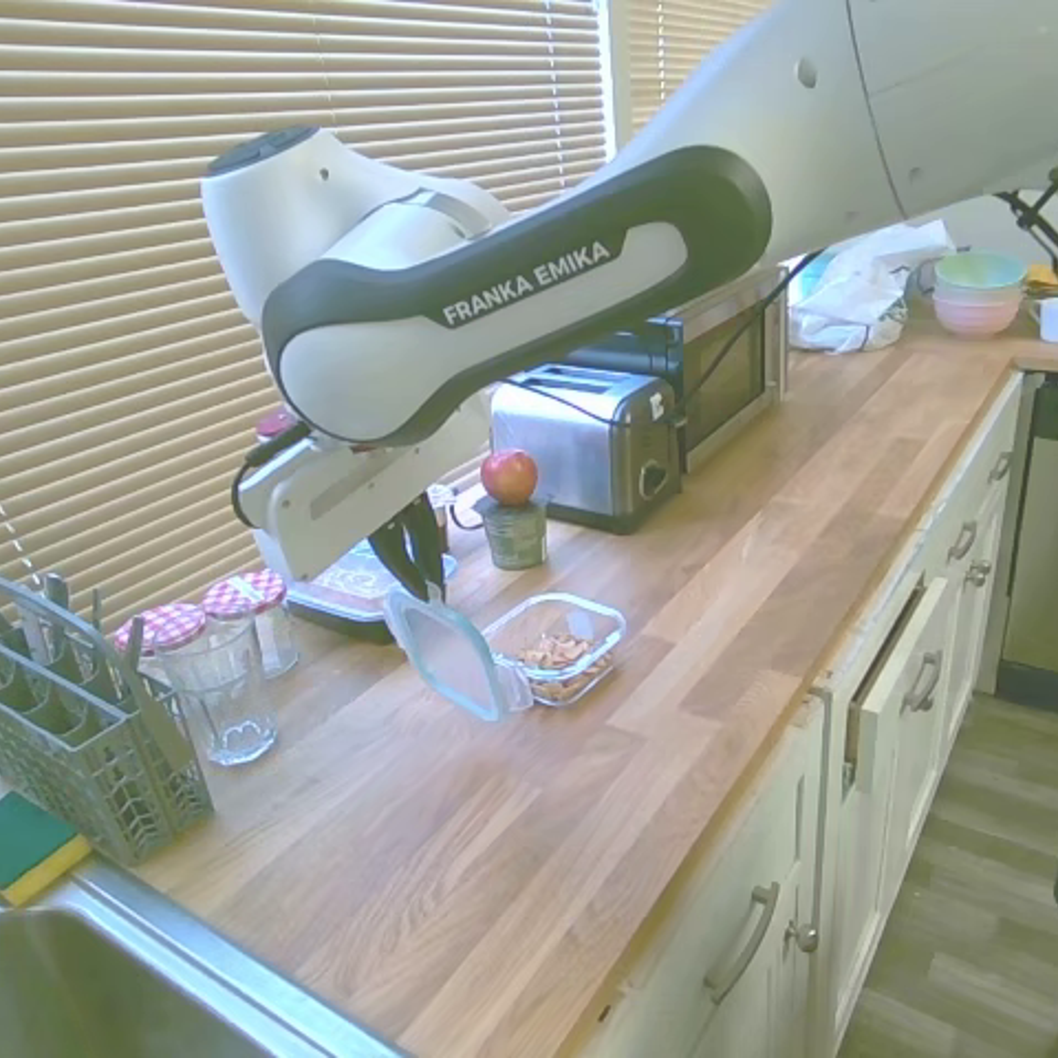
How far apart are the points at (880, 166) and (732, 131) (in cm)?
6.4
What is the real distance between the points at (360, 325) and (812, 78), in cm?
21.8
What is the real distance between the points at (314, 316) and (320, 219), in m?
0.108
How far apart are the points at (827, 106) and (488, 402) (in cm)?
37.1
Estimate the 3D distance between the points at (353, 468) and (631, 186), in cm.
31.2
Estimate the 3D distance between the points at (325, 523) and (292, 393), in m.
0.171
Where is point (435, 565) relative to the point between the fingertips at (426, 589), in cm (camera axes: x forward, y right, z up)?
-1.8, 1.1, 2.0
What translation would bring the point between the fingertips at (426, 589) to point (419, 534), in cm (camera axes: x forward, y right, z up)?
-4.3, 0.5, 4.5
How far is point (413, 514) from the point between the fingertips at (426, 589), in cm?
8.1
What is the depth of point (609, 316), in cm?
38.3
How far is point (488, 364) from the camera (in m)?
0.402
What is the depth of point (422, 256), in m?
0.429
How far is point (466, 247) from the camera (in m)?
0.387
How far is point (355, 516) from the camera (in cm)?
59.4
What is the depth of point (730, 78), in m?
0.356
